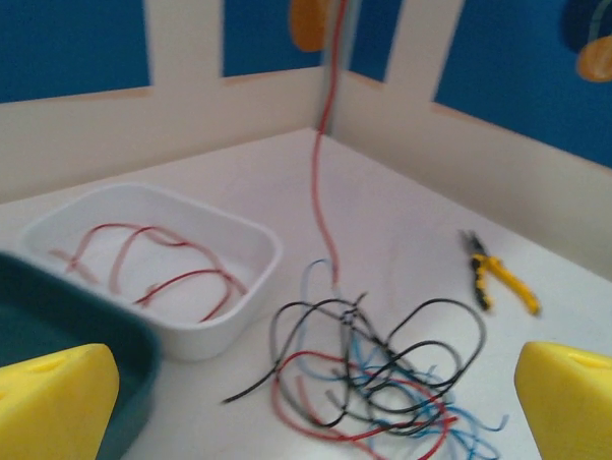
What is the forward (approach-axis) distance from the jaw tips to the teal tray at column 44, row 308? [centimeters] 22 centimeters in the pointing direction.
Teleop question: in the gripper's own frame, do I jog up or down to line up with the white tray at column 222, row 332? You'd move down.
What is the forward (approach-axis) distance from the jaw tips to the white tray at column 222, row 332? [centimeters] 20 centimeters in the pointing direction.
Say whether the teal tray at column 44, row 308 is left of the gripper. Yes.
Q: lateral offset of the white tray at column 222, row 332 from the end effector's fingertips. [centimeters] It's 8 centimeters to the left.
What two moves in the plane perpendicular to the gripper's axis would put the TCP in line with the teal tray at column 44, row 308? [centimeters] It's 25 centimeters to the left and 17 centimeters down.
